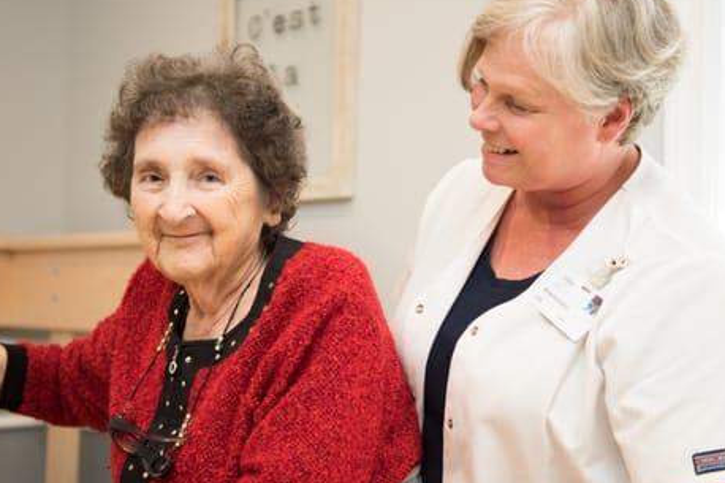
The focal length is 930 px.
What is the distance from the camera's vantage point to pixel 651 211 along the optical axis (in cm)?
129

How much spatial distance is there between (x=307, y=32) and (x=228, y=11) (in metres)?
0.34

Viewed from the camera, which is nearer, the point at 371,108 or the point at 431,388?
the point at 431,388

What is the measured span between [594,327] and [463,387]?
0.21 m

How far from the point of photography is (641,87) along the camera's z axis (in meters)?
1.25

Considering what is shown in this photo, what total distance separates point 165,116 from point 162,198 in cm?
12

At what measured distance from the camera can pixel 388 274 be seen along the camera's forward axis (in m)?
2.27

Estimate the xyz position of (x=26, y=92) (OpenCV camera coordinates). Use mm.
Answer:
(-1141, -505, 3204)

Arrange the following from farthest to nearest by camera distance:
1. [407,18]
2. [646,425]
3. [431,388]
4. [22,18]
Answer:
[22,18] → [407,18] → [431,388] → [646,425]

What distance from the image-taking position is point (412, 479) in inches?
54.8

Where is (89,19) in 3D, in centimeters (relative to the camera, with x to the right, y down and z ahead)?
(-94, -76, 324)

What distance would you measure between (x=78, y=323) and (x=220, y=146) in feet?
4.91

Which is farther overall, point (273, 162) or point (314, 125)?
point (314, 125)

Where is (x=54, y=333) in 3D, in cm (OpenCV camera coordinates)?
(-92, 27, 281)

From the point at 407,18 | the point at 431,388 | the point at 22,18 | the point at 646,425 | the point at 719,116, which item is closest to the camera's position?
the point at 646,425

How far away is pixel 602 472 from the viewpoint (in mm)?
1224

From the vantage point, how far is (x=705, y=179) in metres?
1.68

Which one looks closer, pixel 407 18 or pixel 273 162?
pixel 273 162

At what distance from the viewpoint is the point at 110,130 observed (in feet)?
4.95

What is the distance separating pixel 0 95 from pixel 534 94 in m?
2.39

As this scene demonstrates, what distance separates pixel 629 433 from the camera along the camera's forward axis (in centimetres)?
115

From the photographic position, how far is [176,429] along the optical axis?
1.32 m

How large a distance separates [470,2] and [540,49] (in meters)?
0.94
